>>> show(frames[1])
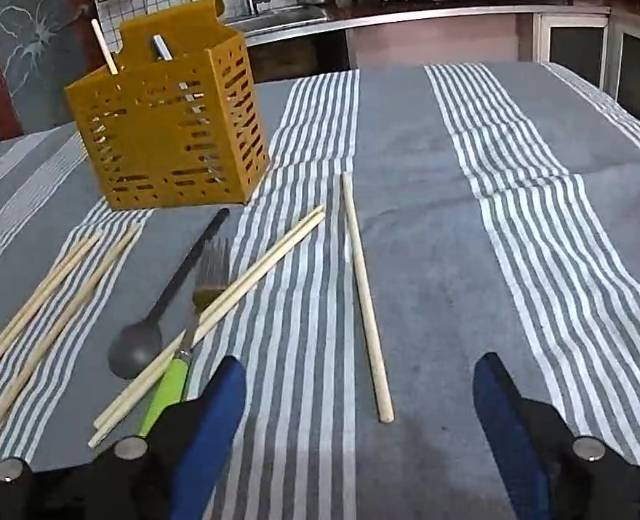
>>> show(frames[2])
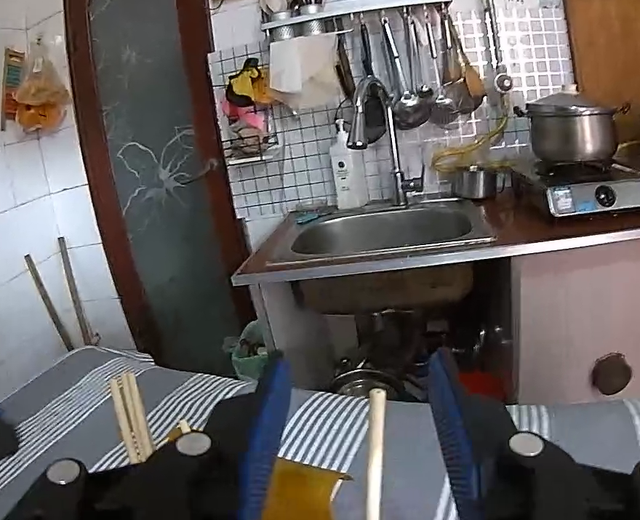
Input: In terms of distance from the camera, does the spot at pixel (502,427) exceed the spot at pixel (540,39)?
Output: no
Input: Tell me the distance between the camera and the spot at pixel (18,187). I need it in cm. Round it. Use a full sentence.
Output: The depth at the spot at pixel (18,187) is 149cm.
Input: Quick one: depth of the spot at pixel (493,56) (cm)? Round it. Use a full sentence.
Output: The distance between the lens and the spot at pixel (493,56) is 123cm.
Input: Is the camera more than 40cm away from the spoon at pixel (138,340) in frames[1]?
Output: no
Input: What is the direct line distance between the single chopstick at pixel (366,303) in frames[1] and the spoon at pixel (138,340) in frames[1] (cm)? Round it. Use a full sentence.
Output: As the crow flies, the single chopstick at pixel (366,303) in frames[1] to the spoon at pixel (138,340) in frames[1] is 14cm.
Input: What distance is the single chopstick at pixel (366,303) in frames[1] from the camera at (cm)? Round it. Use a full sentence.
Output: The single chopstick at pixel (366,303) in frames[1] has a depth from the camera of 24cm.
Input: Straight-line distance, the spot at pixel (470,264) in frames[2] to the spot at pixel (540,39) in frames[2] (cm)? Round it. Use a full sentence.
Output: Between the spot at pixel (470,264) in frames[2] and the spot at pixel (540,39) in frames[2], the distance is 83cm.
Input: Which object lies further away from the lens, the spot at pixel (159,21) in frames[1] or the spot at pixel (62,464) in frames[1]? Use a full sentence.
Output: In terms of distance to the camera, between the spot at pixel (159,21) in frames[1] and the spot at pixel (62,464) in frames[1] the larger belongs to the spot at pixel (159,21) in frames[1].
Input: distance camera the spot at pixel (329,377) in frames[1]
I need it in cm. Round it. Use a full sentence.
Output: The spot at pixel (329,377) in frames[1] has a depth from the camera of 22cm.
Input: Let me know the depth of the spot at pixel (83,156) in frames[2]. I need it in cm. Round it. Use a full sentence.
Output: Looking through the camera, the spot at pixel (83,156) in frames[2] is about 159cm away.
